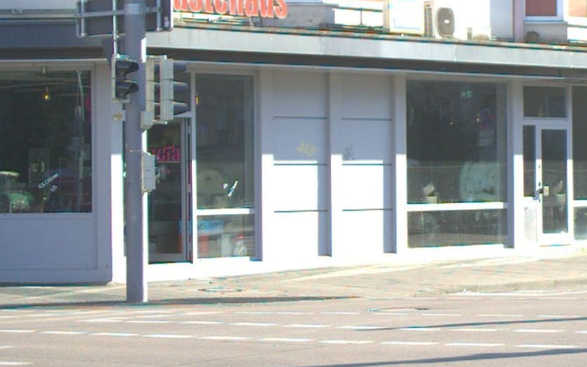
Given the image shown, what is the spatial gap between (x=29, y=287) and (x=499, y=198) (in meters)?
11.9

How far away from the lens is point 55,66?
1378 inches

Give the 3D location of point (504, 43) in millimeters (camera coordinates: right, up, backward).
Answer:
(3647, 2409, -41434)

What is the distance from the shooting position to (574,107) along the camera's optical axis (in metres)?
48.2

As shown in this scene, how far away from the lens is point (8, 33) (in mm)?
33940

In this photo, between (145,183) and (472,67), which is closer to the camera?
(145,183)

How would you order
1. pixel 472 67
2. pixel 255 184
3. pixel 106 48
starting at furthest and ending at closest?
pixel 472 67
pixel 255 184
pixel 106 48

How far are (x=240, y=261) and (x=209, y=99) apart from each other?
2.54 metres

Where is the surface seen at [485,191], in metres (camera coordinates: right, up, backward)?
(3.47, -0.14, -43.30)

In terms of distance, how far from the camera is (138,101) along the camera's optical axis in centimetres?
3138

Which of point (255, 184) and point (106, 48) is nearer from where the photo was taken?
point (106, 48)

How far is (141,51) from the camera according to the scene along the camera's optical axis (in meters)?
32.4

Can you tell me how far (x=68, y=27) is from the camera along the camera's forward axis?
34.0 m

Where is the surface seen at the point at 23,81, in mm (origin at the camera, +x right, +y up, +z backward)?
(-3965, 1486, -35205)

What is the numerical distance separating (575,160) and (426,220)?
8.69 meters

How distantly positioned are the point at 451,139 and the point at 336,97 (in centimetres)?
1179

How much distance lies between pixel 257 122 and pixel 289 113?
821 cm

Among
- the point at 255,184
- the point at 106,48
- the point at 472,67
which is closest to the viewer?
the point at 106,48

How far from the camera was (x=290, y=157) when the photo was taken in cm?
3766

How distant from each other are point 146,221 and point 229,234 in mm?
2491

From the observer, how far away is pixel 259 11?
117ft

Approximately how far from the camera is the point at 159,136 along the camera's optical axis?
1243 inches
